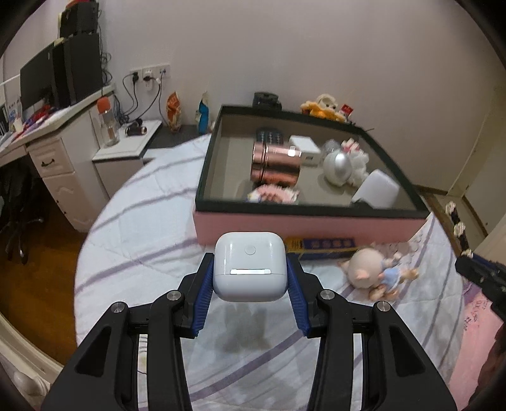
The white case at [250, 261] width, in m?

About 0.040 metres, judging by the image.

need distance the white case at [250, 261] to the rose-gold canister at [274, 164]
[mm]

They're about 125 millimetres apart.

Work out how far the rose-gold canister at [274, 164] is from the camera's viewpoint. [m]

About 0.198 metres from the camera.

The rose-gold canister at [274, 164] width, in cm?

Just about 5.2 centimetres.

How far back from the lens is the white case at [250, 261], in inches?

Depth: 4.0 inches.

